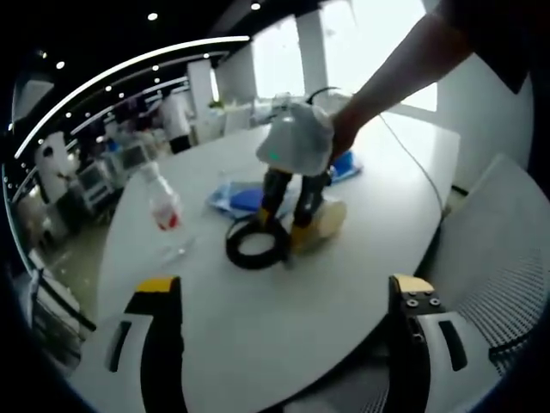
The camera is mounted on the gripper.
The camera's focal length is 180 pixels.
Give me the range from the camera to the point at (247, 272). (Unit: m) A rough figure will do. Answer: 0.26 meters
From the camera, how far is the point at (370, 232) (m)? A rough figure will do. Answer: 0.30 meters
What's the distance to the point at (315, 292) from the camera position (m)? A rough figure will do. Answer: 0.22 meters
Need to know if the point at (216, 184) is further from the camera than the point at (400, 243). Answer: Yep
